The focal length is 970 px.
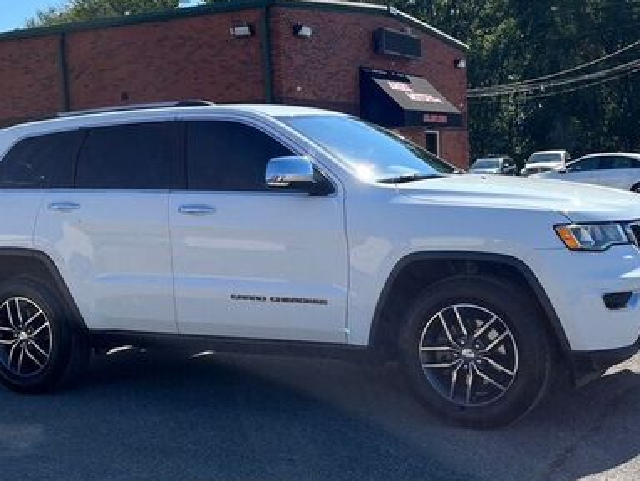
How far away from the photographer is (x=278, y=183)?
18.1 ft

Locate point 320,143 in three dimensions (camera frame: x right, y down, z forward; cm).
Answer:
(1, -61, 604)

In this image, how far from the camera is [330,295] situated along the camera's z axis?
566 centimetres

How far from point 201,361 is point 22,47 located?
62.0ft

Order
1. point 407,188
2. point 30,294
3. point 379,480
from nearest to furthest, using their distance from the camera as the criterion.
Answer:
point 379,480 < point 407,188 < point 30,294

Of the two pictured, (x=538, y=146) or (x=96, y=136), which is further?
(x=538, y=146)

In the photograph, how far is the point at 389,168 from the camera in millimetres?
6063

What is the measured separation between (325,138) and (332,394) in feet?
5.50

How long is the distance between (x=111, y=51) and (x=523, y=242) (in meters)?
19.2

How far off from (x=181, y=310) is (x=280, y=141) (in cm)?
124

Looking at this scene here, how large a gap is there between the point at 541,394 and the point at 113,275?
288 centimetres

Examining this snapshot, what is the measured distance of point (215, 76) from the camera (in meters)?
21.6

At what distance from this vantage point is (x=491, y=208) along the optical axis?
5.33 meters

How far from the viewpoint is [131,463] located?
5137 millimetres

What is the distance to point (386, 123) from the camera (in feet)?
75.9

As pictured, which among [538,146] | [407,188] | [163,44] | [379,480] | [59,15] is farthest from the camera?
[59,15]

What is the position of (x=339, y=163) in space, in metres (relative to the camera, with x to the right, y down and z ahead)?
(0.12, -0.46, 5.82)

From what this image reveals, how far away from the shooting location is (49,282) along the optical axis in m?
6.72

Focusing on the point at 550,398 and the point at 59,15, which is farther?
the point at 59,15

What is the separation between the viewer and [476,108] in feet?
205

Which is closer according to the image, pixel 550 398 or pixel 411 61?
pixel 550 398

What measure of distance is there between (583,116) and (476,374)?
56.7 m

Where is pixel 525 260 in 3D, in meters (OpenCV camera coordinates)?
(1.11, 0.11, 5.22)
